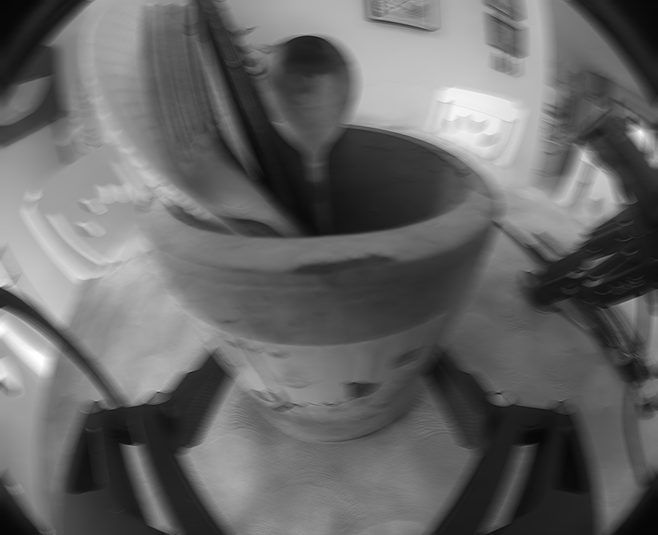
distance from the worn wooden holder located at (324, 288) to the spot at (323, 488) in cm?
About 11.8 cm.
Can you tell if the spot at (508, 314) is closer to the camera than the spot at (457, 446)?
No.
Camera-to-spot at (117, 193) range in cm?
About 43.0 cm.
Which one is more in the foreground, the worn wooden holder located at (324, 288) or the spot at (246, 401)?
The worn wooden holder located at (324, 288).
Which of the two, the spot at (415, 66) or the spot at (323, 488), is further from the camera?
The spot at (415, 66).
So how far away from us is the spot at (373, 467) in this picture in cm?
About 9.7 cm.
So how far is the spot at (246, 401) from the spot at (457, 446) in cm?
About 12.0 cm.
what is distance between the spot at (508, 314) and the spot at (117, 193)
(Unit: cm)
About 73.7 cm.
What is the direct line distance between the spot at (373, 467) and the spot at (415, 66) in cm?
About 112.0 cm.
